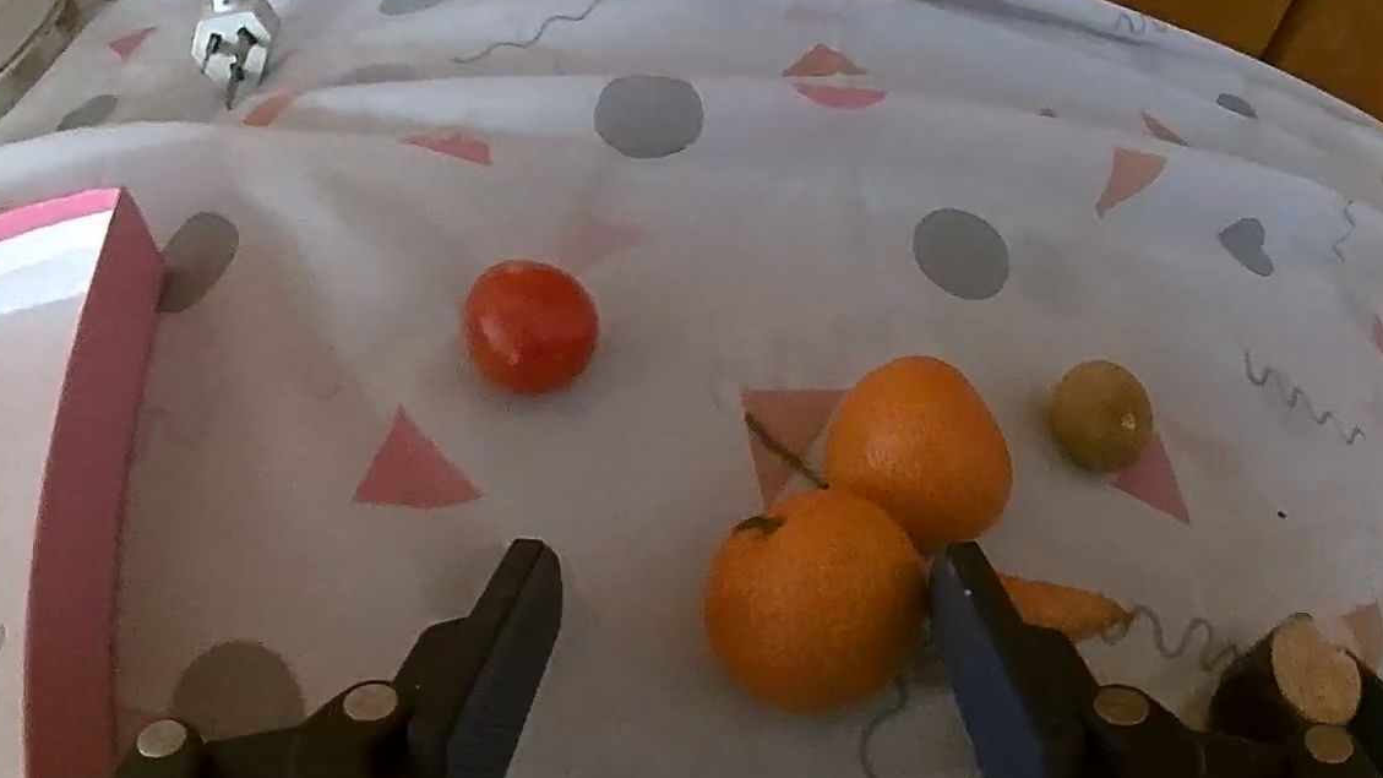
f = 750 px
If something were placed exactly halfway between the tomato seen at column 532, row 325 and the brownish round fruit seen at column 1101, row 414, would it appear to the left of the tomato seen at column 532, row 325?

no

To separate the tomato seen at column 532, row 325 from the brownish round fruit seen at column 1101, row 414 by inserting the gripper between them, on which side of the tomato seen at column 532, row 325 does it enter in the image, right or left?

right

